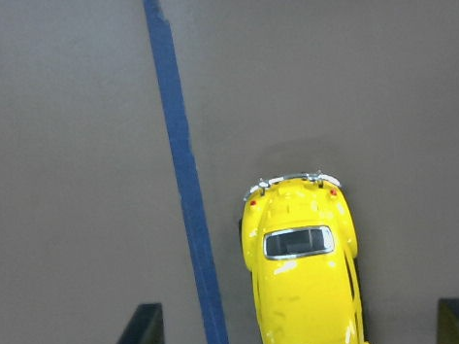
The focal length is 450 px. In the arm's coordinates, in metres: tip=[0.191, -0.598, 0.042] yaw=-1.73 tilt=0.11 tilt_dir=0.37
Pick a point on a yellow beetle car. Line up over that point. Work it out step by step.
Yellow beetle car: at (297, 229)
Where the gripper would land: (297, 303)
Gap right in the picture ≈ 0.001 m
Gap up in the picture ≈ 0.026 m
Picture right, in the arm's axes = (cos(yaw), sin(yaw)) = (cos(-1.73), sin(-1.73)) = (-0.159, -0.987)
Picture up, in the arm's axes = (-sin(yaw), cos(yaw)) = (0.987, -0.159)
Move = gap right × picture right + gap up × picture up = 0.001 × (-0.159, -0.987) + 0.026 × (0.987, -0.159) = (0.026, -0.005) m
Goal = tip + move = (0.191, -0.598) + (0.026, -0.005) = (0.217, -0.603) m
Length of the move = √(0.026² + (-0.005)²) = 0.026 m
Lined up before the move (within 0.02 m)? 0.026 ≥ 0.02, so no
